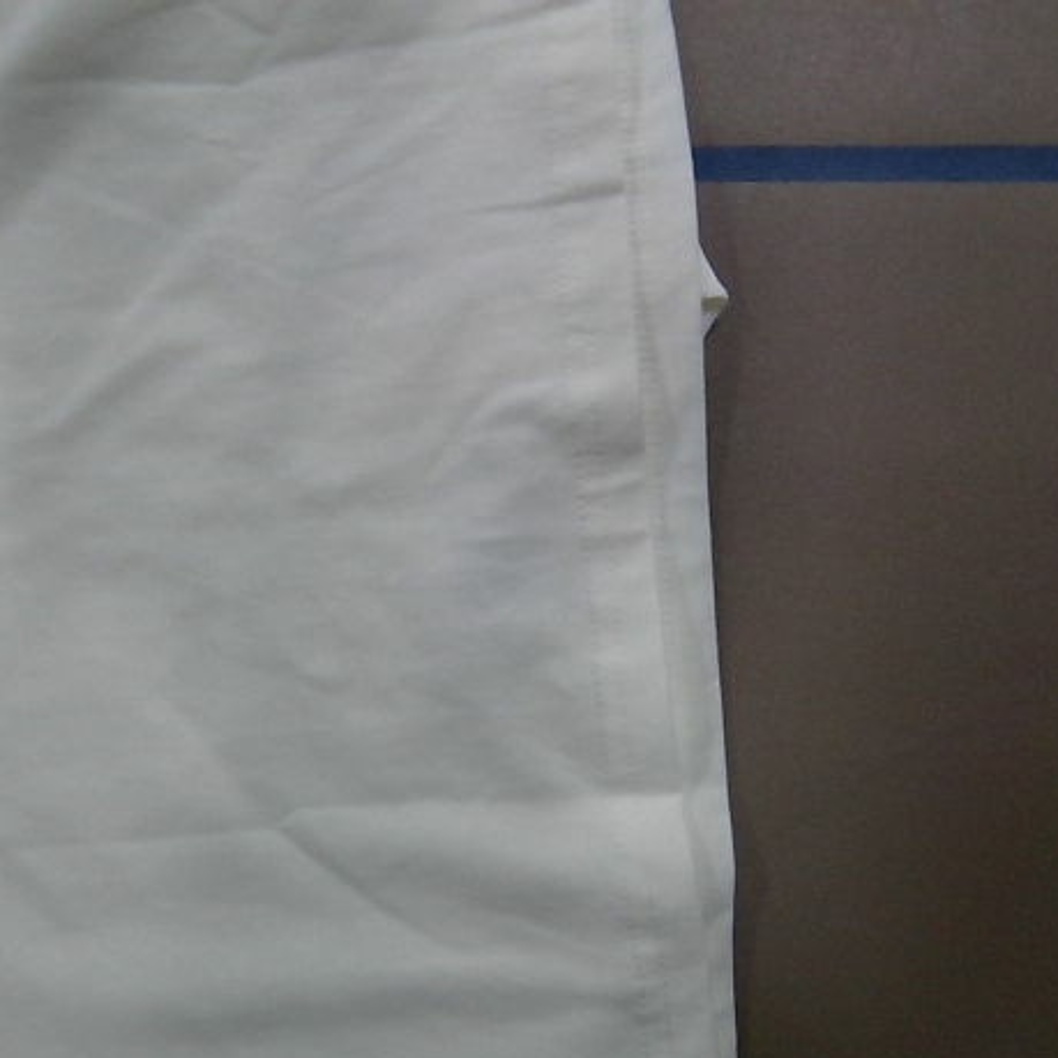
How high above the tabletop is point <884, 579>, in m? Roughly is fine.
0.00
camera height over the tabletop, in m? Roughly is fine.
0.30
